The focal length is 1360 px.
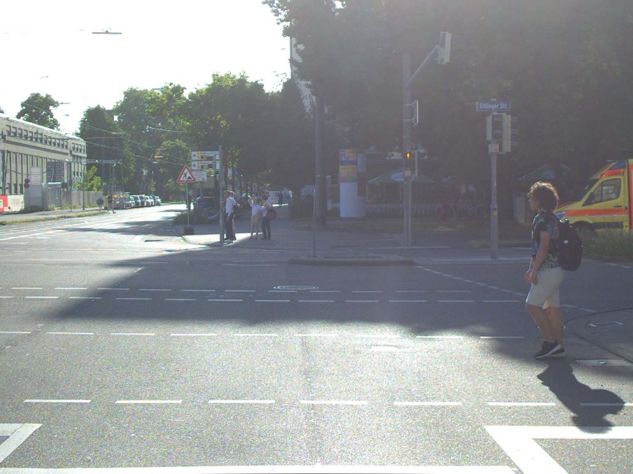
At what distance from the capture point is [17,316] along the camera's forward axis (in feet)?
58.5

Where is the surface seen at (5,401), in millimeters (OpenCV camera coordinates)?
(-2434, 1283, 10594)

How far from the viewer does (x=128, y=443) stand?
8710mm

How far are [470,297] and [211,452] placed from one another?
1358 centimetres

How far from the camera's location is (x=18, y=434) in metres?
9.10

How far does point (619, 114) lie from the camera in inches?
1961

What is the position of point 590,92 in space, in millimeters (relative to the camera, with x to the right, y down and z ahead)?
(9466, -4979, 46973)

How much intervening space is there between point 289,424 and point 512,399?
225cm

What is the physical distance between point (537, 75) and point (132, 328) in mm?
32543

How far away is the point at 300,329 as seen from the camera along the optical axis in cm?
1649

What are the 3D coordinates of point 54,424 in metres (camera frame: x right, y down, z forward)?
(-1.86, 1.32, 9.61)

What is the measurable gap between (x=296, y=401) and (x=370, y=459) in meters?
2.56

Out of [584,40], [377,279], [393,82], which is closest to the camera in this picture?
[377,279]

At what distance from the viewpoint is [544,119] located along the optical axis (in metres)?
46.2

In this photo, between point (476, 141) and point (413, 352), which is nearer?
point (413, 352)

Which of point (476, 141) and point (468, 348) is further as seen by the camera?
point (476, 141)

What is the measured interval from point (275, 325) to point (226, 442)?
8.39 meters

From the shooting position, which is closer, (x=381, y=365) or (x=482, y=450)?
(x=482, y=450)

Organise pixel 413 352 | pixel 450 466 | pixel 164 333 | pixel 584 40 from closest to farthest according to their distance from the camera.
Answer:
pixel 450 466 → pixel 413 352 → pixel 164 333 → pixel 584 40

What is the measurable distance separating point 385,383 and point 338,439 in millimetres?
2955

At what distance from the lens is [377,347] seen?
14623 mm

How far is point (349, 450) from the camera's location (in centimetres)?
851

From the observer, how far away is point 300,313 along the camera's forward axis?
18577 millimetres
